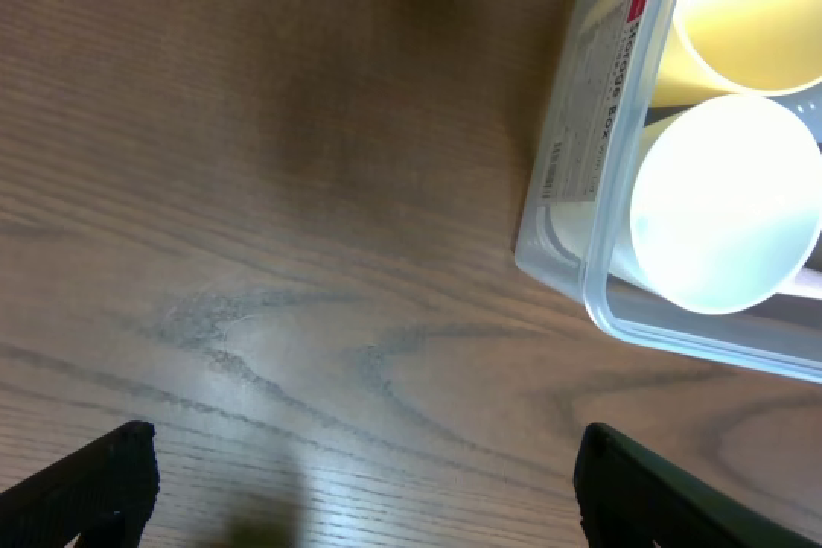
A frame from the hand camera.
How much more forward travel do the fingers need to be level with the yellow cup at [749, 46]? A rough figure will do. Reply in plain English.

The remaining forward travel before the fingers are even with the yellow cup at [749, 46] is 14 cm.

Please state the horizontal and vertical adjustment that aligns the gripper's axis with the yellow cup at [749, 46]. A rough figure will do. Reply in plain English.

Getting the TCP in line with the yellow cup at [749, 46] takes 15 cm to the right and 7 cm up.

left or right of the gripper, the white cup at [723, 226]? Reply in plain English.

For alignment with the white cup at [723, 226], the direction of travel is right.

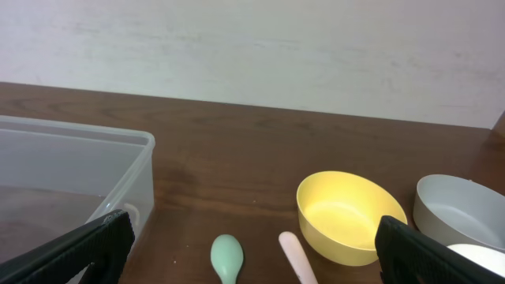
How much more forward travel do the fingers need to be level with the spoon at [226, 253]? A rough figure will do. Reply in plain English.

The remaining forward travel before the fingers are even with the spoon at [226, 253] is 12 cm.

Please state the horizontal and vertical adjustment that aligns the gripper's axis with the spoon at [226, 253]. A rough figure will do. Reply in plain English.

Getting the TCP in line with the spoon at [226, 253] takes 2 cm to the left and 14 cm down.

left or right of the gripper, the yellow bowl at [344, 203]? Reply in plain English.

For alignment with the yellow bowl at [344, 203], the direction of travel is right.

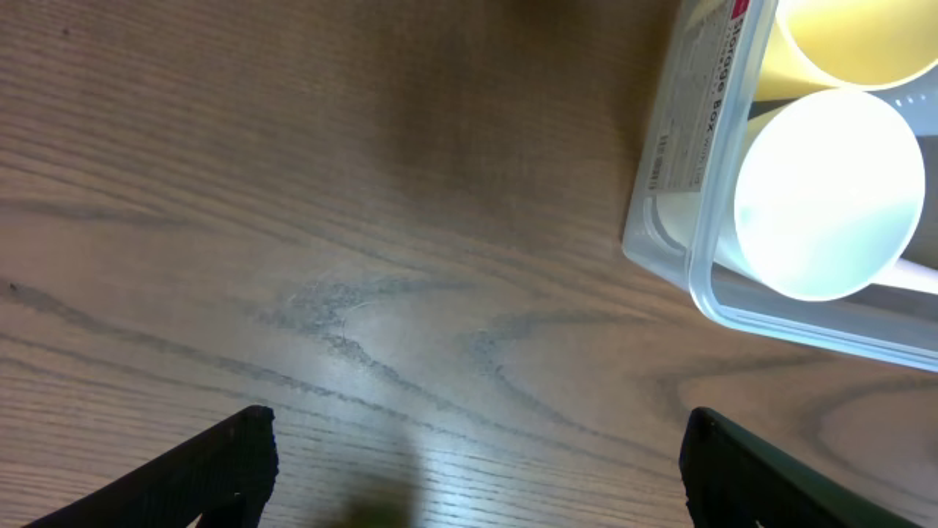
How much more forward travel do the fingers need to be level with the yellow cup at [858, 44]? A rough figure will do. Reply in plain English.

The remaining forward travel before the fingers are even with the yellow cup at [858, 44] is 14 cm.

Please state the horizontal and vertical adjustment that aligns the gripper's axis with the yellow cup at [858, 44]. A rough figure will do. Reply in plain English.

Getting the TCP in line with the yellow cup at [858, 44] takes 15 cm to the right and 7 cm up.

left or right of the gripper, the white cup at [818, 222]? Reply in plain English.

For alignment with the white cup at [818, 222], the direction of travel is right.

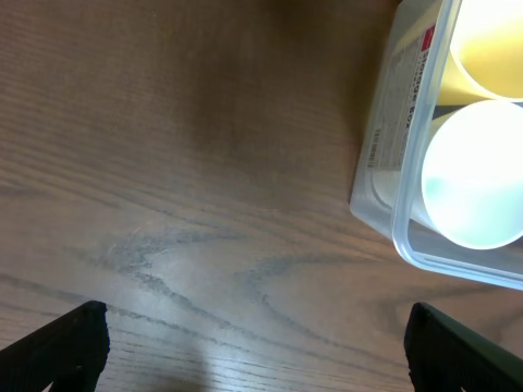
How much more forward travel do the fingers need to be level with the yellow cup at [522, 38]? A rough figure will do. Reply in plain English.

The remaining forward travel before the fingers are even with the yellow cup at [522, 38] is 15 cm.

Please state the horizontal and vertical adjustment that aligns the gripper's axis with the yellow cup at [522, 38]. A rough figure will do. Reply in plain English.

Getting the TCP in line with the yellow cup at [522, 38] takes 15 cm to the right and 7 cm up.

